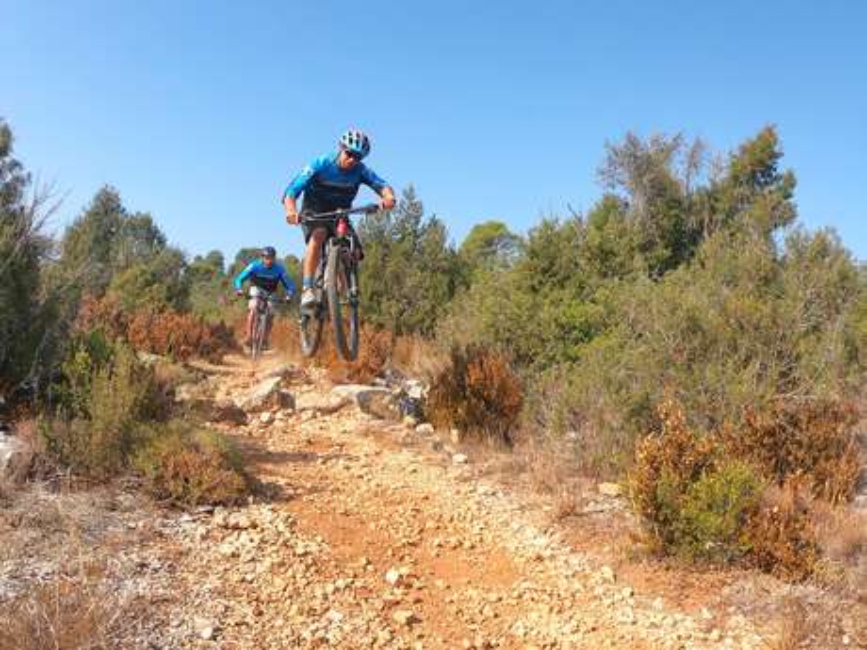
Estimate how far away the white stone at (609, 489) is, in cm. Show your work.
Edges: (597, 487), (622, 490)
Physical size ≈ 23.1 cm
Size in the image = √((622 − 597)² + (490 − 487)²) = 25 px
Focal length ≈ 700 px
Depth = focal length × physical size ÷ size in the image = 700 × 23.1 ÷ 25 = 646.8 cm
